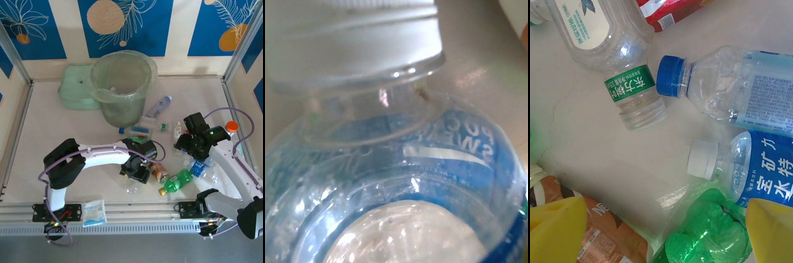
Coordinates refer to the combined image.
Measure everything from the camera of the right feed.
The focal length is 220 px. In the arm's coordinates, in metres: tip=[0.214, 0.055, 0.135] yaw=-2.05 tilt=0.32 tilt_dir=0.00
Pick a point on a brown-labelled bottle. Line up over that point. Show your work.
Brown-labelled bottle: at (604, 233)
Spot straight below the gripper: (685, 143)
Offset right in the image ≈ -0.069 m
Offset up in the image ≈ -0.075 m
Image right, in the arm's axes = (cos(yaw), sin(yaw)) = (cos(-2.05), sin(-2.05)) = (-0.461, -0.887)
Image up, in the arm's axes = (-sin(yaw), cos(yaw)) = (0.887, -0.461)
Move = offset right * image right + offset up * image up = -0.069 * (-0.461, -0.887) + (-0.075) * (0.887, -0.461) = (-0.035, 0.096) m
Goal = tip + move = (0.214, 0.055) + (-0.035, 0.096) = (0.179, 0.151) m
Distance to move = sqrt((-0.035)^2 + 0.096^2) = 0.102 m
Lined up to begin with (within 0.02 m)? 0.102 >= 0.02, so no
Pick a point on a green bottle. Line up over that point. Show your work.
Green bottle: at (708, 233)
Spot straight below the gripper: (685, 143)
Offset right in the image ≈ 0.023 m
Offset up in the image ≈ -0.064 m
Image right, in the arm's axes = (cos(yaw), sin(yaw)) = (cos(-2.05), sin(-2.05)) = (-0.461, -0.887)
Image up, in the arm's axes = (-sin(yaw), cos(yaw)) = (0.887, -0.461)
Move = offset right * image right + offset up * image up = 0.023 * (-0.461, -0.887) + (-0.064) * (0.887, -0.461) = (-0.067, 0.009) m
Goal = tip + move = (0.214, 0.055) + (-0.067, 0.009) = (0.147, 0.064) m
Distance to move = sqrt((-0.067)^2 + 0.009^2) = 0.068 m
Lined up to begin with (within 0.02 m)? 0.068 >= 0.02, so no
